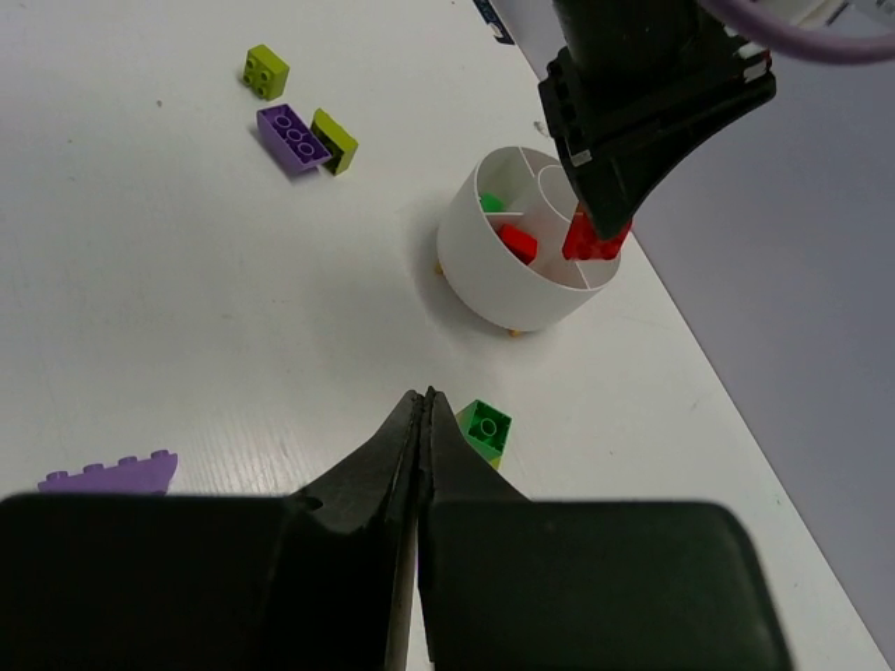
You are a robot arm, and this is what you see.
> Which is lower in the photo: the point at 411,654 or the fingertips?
the point at 411,654
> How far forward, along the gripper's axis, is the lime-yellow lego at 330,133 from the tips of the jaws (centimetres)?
35.5 cm
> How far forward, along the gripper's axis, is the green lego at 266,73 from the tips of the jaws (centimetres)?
40.4 cm
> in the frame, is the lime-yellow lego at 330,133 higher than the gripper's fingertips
yes
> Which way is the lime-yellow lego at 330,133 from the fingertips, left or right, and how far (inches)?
3.8 in left
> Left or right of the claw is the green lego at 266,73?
left
